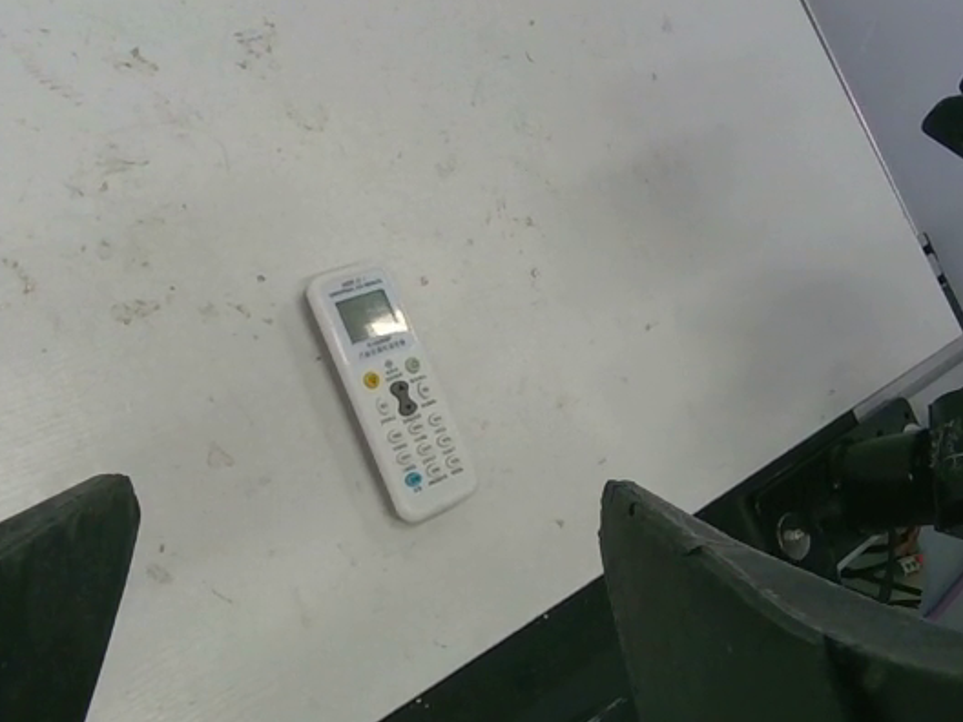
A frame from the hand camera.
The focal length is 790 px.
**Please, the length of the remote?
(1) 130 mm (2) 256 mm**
1

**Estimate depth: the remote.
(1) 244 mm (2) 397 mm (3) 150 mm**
2

